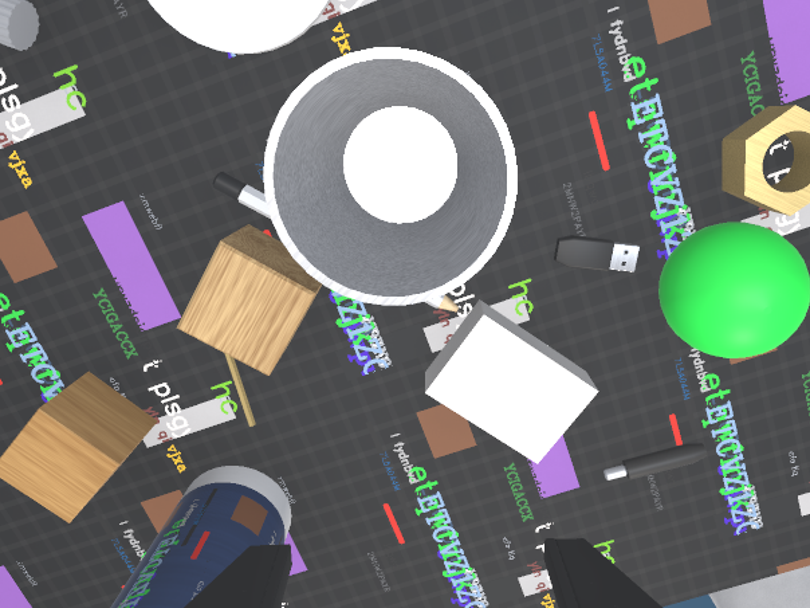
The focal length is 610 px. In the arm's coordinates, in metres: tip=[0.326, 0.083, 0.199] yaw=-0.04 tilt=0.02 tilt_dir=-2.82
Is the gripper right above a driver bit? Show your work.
Driver bit: pixel (240, 389)
Spot straight below the gripper: (423, 299)
Error right in the image ~ -0.088 m
Error up in the image ~ -0.045 m
Image right, in the arm's axes = (cos(yaw), sin(yaw)) = (cos(-0.04), sin(-0.04)) = (0.999, -0.040)
Image up, in the arm's axes = (-sin(yaw), cos(yaw)) = (0.040, 0.999)
Move = error right * image right + error up * image up = -0.088 * (0.999, -0.040) + (-0.045) * (0.040, 0.999) = (-0.090, -0.041) m
New position = tip + move = (0.326, 0.083) + (-0.090, -0.041) = (0.236, 0.042) m
Length of the move = sqrt((-0.090)**2 + (-0.041)**2) = 0.099 m
Lined up (within 0.02 m)? 0.099 >= 0.02, so no
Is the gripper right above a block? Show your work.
Block: pixel (508, 383)
Spot straight below the gripper: (423, 299)
Error right in the image ~ 0.038 m
Error up in the image ~ -0.032 m
Image right, in the arm's axes = (cos(yaw), sin(yaw)) = (cos(-0.04), sin(-0.04)) = (0.999, -0.040)
Image up, in the arm's axes = (-sin(yaw), cos(yaw)) = (0.040, 0.999)
Move = error right * image right + error up * image up = 0.038 * (0.999, -0.040) + (-0.032) * (0.040, 0.999) = (0.037, -0.033) m
New position = tip + move = (0.326, 0.083) + (0.037, -0.033) = (0.363, 0.050) m
Length of the move = sqrt(0.037**2 + (-0.033)**2) = 0.050 m
Lined up (within 0.02 m)? 0.050 >= 0.02, so no
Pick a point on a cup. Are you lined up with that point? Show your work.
Cup: pixel (390, 176)
Spot straight below the gripper: (423, 299)
Error right in the image ~ -0.013 m
Error up in the image ~ 0.058 m
Image right, in the arm's axes = (cos(yaw), sin(yaw)) = (cos(-0.04), sin(-0.04)) = (0.999, -0.040)
Image up, in the arm's axes = (-sin(yaw), cos(yaw)) = (0.040, 0.999)
Move = error right * image right + error up * image up = -0.013 * (0.999, -0.040) + 0.058 * (0.040, 0.999) = (-0.011, 0.058) m
New position = tip + move = (0.326, 0.083) + (-0.011, 0.058) = (0.315, 0.141) m
Length of the move = sqrt((-0.011)**2 + 0.058**2) = 0.059 m
Lined up (within 0.02 m)? 0.059 >= 0.02, so no
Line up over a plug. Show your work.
Plug: pixel (596, 254)
Spot straight below the gripper: (423, 299)
Error right in the image ~ 0.077 m
Error up in the image ~ 0.023 m
Image right, in the arm's axes = (cos(yaw), sin(yaw)) = (cos(-0.04), sin(-0.04)) = (0.999, -0.040)
Image up, in the arm's axes = (-sin(yaw), cos(yaw)) = (0.040, 0.999)
Move = error right * image right + error up * image up = 0.077 * (0.999, -0.040) + 0.023 * (0.040, 0.999) = (0.078, 0.020) m
New position = tip + move = (0.326, 0.083) + (0.078, 0.020) = (0.404, 0.103) m
Length of the move = sqrt(0.078**2 + 0.020**2) = 0.081 m
Lined up before the move (within 0.02 m)? 0.081 >= 0.02, so no
